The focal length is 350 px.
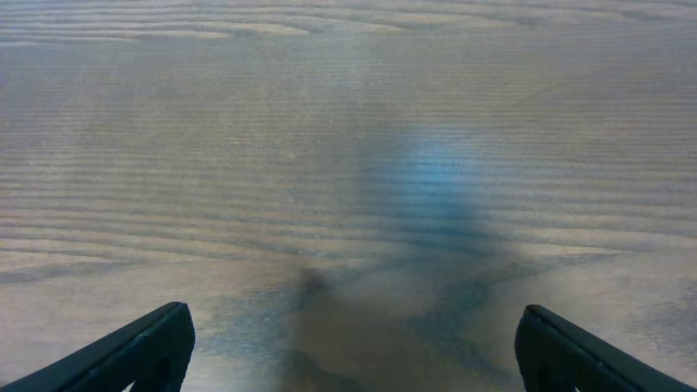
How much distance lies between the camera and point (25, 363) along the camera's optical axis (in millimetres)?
168

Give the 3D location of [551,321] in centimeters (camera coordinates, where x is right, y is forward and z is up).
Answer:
(4.6, 8.1, -2.9)

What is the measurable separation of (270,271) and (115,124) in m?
0.155

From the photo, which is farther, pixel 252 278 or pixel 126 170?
pixel 126 170

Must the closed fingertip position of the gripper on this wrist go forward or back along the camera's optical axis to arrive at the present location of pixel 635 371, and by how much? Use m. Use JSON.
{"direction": "back", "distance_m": 0.035}

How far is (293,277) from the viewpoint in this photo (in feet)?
0.599

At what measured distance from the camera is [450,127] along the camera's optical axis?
0.224 metres

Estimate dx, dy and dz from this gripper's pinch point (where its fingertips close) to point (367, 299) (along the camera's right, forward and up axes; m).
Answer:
(0.009, 0.080, -0.018)

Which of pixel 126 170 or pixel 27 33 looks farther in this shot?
pixel 27 33

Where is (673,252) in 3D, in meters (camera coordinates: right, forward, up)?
(0.166, 0.181, -0.029)

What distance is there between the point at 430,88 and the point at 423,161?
0.197ft

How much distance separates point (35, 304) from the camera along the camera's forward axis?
181mm

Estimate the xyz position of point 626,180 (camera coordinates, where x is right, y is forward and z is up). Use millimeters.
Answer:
(159, 201, 9)

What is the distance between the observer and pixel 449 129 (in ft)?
0.732

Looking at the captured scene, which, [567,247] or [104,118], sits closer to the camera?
[567,247]

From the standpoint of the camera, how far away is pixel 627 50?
0.821 feet

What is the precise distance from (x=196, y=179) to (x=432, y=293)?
15.1cm

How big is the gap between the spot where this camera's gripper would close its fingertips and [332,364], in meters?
0.080

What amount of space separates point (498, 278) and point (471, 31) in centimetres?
18.9

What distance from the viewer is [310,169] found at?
213 mm

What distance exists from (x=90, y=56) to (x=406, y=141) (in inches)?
9.94

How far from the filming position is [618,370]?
0.061 meters

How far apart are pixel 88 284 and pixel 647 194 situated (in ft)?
1.013

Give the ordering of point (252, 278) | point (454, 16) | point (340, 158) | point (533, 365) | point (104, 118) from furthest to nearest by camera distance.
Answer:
point (454, 16), point (104, 118), point (340, 158), point (252, 278), point (533, 365)

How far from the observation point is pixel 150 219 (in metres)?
0.201

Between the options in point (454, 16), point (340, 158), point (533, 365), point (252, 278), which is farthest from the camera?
point (454, 16)

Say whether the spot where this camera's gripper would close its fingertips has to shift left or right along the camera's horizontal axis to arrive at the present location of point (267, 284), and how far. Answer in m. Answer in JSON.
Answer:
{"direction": "left", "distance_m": 0.042}
